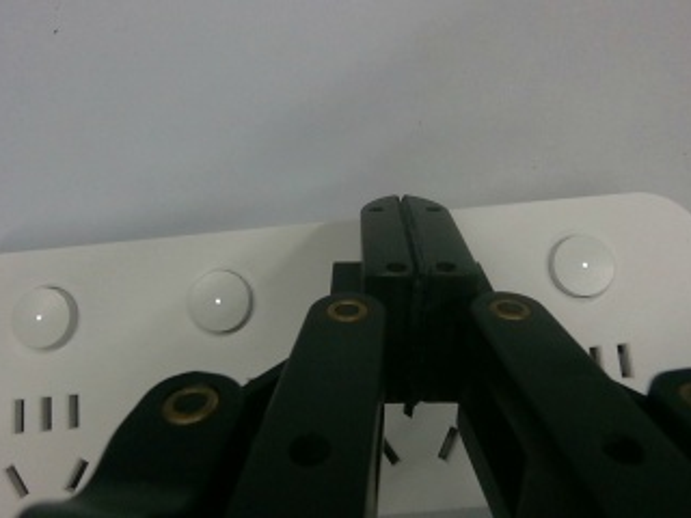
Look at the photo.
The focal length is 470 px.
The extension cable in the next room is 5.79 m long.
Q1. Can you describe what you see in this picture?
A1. My dark gripper is in front of a white power strip with round buttons and slotted sockets, against a plain pale surface.

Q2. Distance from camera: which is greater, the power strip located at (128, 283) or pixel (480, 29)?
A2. pixel (480, 29)

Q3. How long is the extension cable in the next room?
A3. 5.79 m

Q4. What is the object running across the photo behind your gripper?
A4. It is a white power strip.

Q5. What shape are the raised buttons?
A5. They're round.

